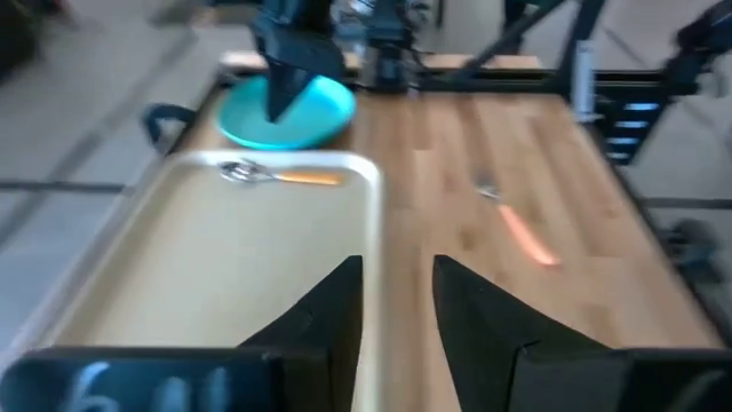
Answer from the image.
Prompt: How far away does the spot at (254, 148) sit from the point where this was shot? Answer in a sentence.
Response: The camera is separated from the spot at (254, 148) by 609mm.

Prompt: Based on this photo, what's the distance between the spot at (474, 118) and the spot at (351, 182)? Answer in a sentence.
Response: distance from the spot at (474, 118) to the spot at (351, 182) is roughly 301mm

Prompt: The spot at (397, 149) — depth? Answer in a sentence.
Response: From where the picture was taken, the spot at (397, 149) is about 653mm away.

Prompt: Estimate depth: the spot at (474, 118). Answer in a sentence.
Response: Looking through the camera, the spot at (474, 118) is about 721mm away.

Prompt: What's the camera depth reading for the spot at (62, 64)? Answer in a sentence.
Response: In this image, the depth of the spot at (62, 64) is roughly 2860mm.

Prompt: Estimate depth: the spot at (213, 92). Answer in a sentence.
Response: Along the camera's viewing axis, the spot at (213, 92) is 782mm out.

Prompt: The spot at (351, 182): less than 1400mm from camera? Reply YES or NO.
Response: YES

